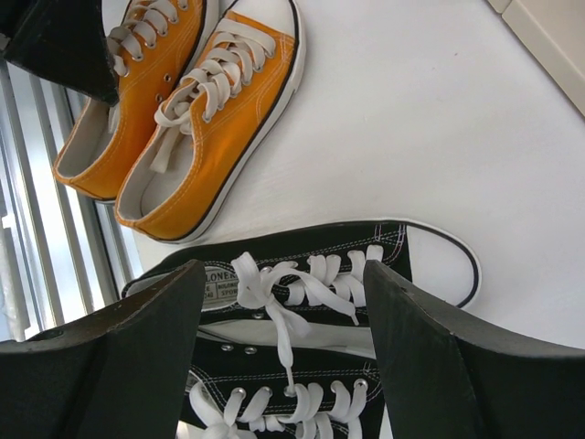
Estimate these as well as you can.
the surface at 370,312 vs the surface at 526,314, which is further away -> the surface at 526,314
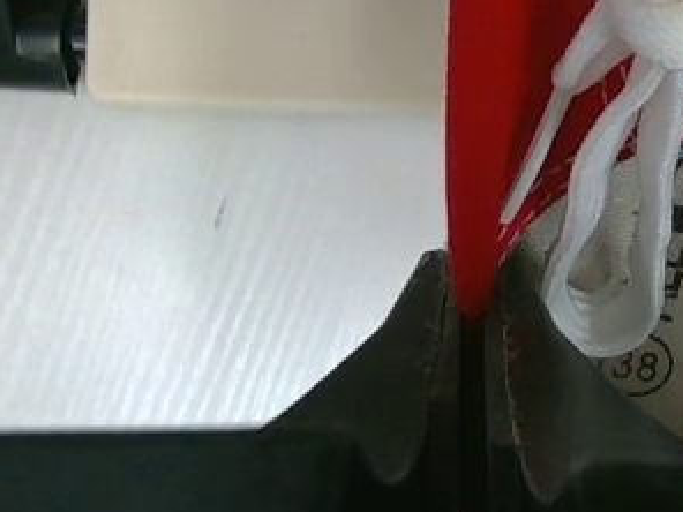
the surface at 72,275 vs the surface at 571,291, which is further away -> the surface at 72,275
